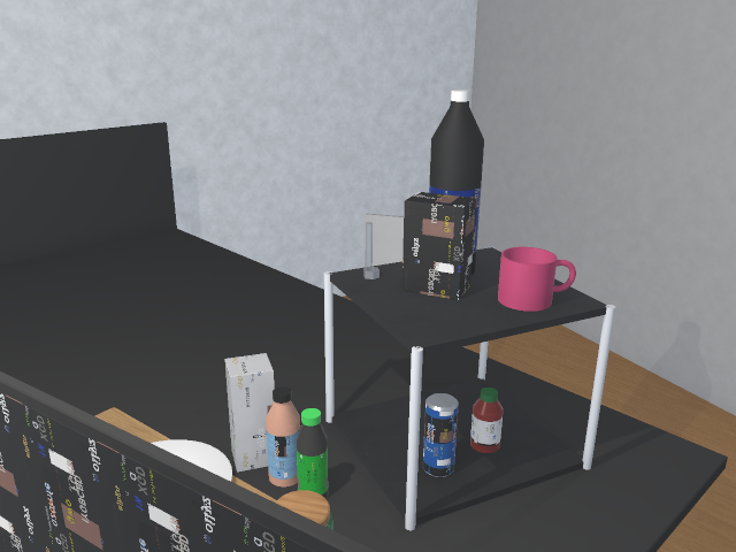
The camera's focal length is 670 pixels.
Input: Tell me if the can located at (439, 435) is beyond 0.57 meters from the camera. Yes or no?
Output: Yes
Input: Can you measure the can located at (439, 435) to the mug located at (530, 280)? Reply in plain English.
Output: Going straight from the can located at (439, 435) to the mug located at (530, 280) covers 0.289 meters.
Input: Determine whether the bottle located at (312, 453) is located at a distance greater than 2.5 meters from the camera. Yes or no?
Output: No
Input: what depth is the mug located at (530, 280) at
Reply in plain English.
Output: The camera depth at the mug located at (530, 280) is 1.019 meters.
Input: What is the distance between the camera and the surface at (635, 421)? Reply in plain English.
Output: The surface at (635, 421) is at a depth of 1.299 meters.
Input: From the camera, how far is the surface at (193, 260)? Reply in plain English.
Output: From the lens, the surface at (193, 260) is about 2.131 meters away.
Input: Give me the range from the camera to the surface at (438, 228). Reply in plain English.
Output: The depth of the surface at (438, 228) is 1.047 meters.
